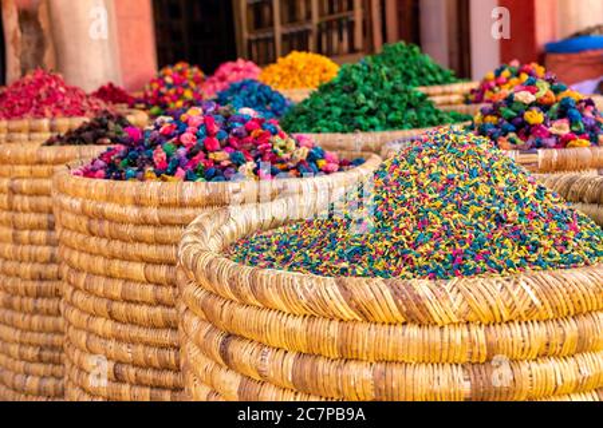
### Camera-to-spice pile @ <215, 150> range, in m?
2.08

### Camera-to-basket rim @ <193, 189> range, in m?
1.89

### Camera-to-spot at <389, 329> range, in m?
1.40

